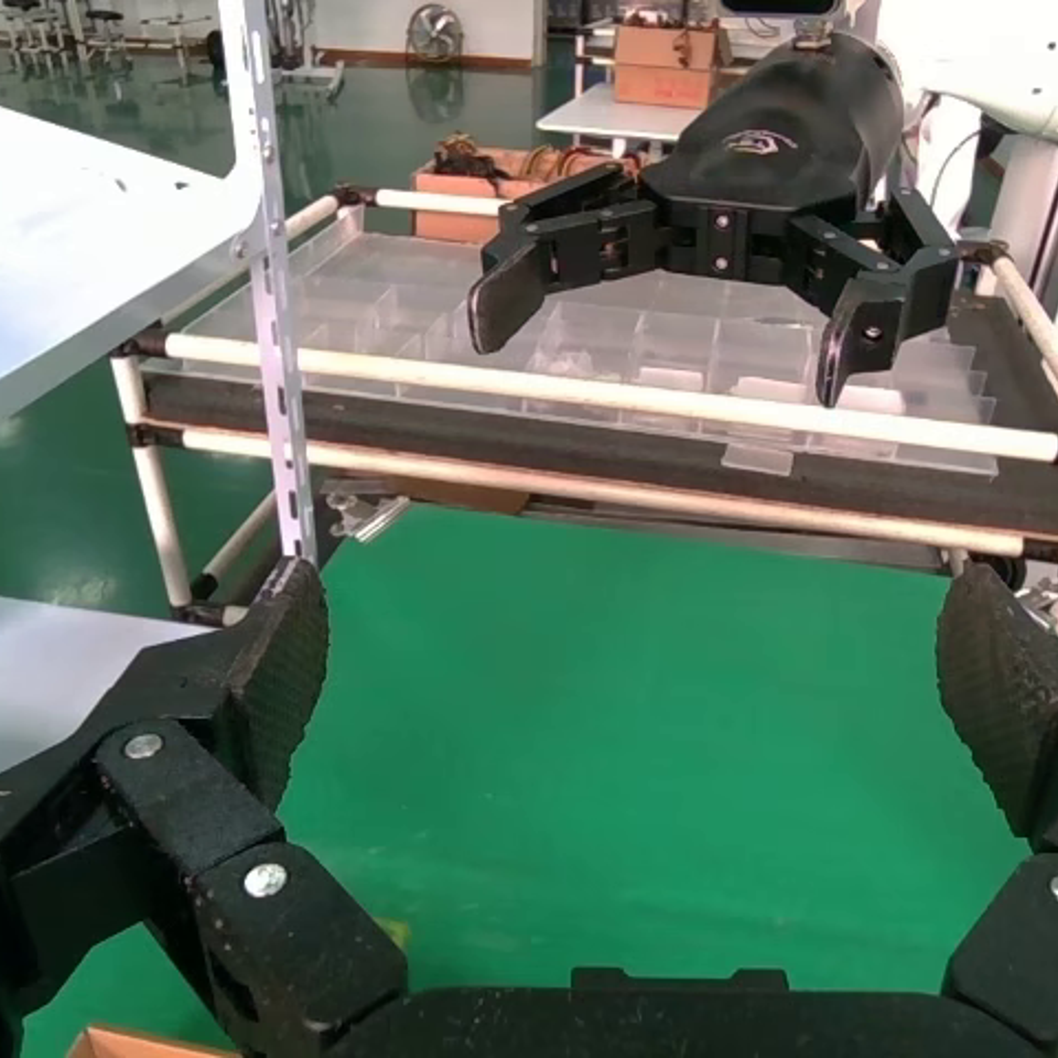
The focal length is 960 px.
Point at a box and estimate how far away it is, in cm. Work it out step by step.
Pixel: (671, 60)
Edges: (616, 68), (721, 68)
Size in pixels = 721 − 616 = 105 px
Physical size ≈ 37.3 cm
Distance from the camera = focal length × physical size / size in pixels = 960 × 37.3 / 105 = 341.0 cm
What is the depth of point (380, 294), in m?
1.278
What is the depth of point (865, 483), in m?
0.988
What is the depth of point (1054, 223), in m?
1.711
